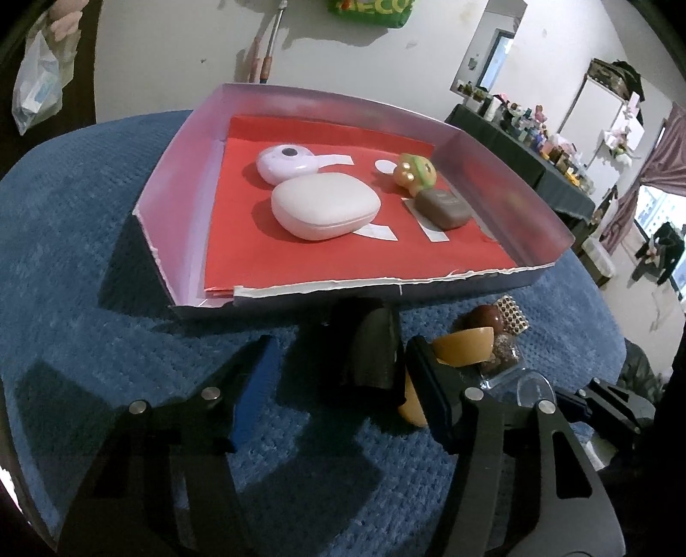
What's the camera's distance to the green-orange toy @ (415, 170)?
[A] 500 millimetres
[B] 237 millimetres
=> B
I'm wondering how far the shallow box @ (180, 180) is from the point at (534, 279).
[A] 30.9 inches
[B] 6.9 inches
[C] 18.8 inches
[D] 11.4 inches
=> D
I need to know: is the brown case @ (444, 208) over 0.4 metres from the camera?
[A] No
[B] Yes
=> A
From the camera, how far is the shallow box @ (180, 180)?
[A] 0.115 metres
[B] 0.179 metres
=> A
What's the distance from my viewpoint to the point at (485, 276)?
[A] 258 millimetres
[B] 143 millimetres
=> B
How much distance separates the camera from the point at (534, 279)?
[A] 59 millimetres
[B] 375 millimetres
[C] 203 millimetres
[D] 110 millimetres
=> C
